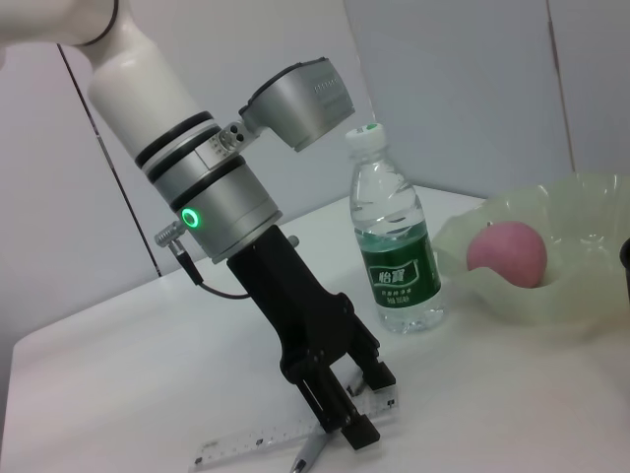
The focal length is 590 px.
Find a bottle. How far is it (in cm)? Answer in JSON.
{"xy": [394, 251], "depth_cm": 48.7}
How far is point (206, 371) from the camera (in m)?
0.57
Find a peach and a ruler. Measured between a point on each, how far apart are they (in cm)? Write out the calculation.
Peach: pixel (507, 254), depth ≈ 50.0 cm
Ruler: pixel (281, 440), depth ≈ 42.9 cm
Gap in the image plane ≈ 22.6 cm
Depth gap = 50.0 - 42.9 = 7.1 cm
Total distance = sqrt(gap in the image plane^2 + depth gap^2) = sqrt(22.6^2 + 7.1^2) = 23.7 cm
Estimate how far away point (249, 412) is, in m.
0.48
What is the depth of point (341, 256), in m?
0.74
